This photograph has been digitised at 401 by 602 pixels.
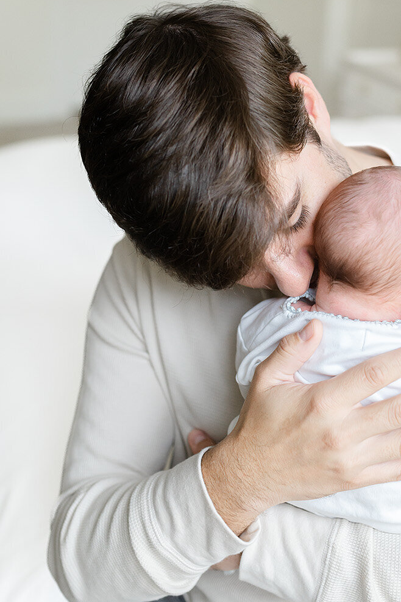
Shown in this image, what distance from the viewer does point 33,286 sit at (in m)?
1.70

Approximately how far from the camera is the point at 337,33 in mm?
4292

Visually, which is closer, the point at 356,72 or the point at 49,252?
the point at 49,252

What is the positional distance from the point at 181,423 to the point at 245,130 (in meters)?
0.44

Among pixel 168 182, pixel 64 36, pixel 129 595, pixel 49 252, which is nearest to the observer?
pixel 168 182

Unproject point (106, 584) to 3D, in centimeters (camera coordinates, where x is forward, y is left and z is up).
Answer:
(90, 10, -30)

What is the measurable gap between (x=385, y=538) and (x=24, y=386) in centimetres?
80

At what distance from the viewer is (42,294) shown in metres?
1.68

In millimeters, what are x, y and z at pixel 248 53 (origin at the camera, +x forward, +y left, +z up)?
(777, -46, 235)

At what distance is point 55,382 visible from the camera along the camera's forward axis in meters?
1.45

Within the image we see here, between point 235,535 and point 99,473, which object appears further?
point 99,473

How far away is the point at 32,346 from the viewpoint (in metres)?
1.53

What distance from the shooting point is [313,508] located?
85 centimetres

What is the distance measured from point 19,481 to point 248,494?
592mm

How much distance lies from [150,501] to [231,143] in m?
0.38

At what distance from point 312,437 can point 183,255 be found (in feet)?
0.70

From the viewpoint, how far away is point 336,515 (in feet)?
2.75

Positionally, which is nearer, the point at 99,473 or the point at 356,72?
the point at 99,473

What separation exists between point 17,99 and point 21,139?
43 centimetres

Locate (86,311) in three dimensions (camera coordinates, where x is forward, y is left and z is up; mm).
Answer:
(1655, 227, -20)

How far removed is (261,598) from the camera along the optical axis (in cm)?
95

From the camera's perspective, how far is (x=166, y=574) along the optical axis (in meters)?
0.87

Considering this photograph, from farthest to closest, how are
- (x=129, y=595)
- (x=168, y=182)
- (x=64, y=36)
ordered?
(x=64, y=36), (x=129, y=595), (x=168, y=182)
